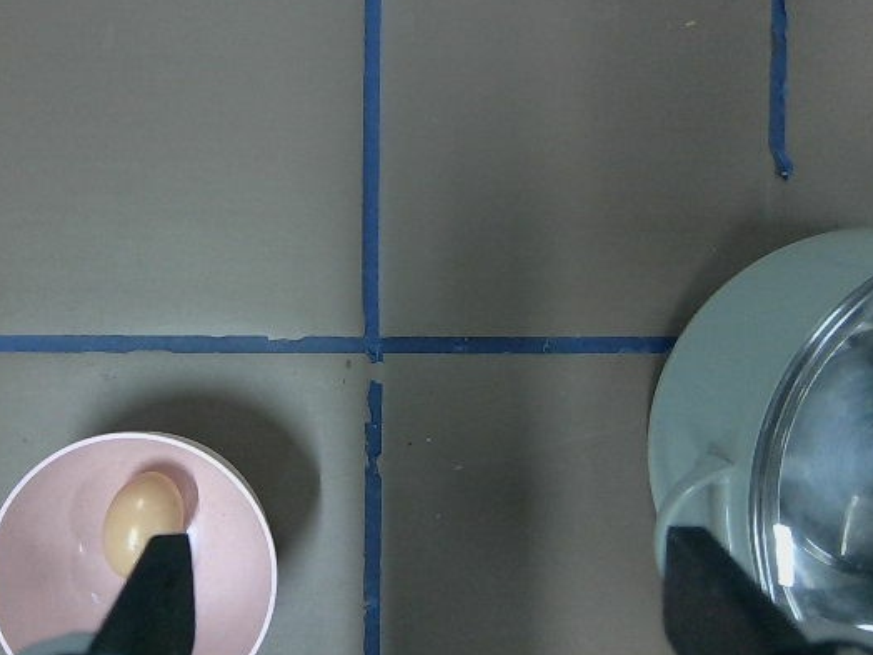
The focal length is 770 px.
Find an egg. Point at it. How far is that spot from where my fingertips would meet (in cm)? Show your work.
Where the fingertips would meet: pixel (422, 551), depth ≈ 16.0 cm
Egg: pixel (145, 509), depth ≈ 43.2 cm
Ahead = object depth − fingertip depth = 43.2 − 16.0 = 27.2 cm
Right of the fingertips ≈ -13.5 cm
Down from the fingertips ≈ 7.6 cm
Distance = √(ahead² + right² + down²) = √(27.2² + (-13.5)² + 7.6²) = 31.3 cm
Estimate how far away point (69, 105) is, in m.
0.461
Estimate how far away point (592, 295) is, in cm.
46.4
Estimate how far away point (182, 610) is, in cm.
13.9
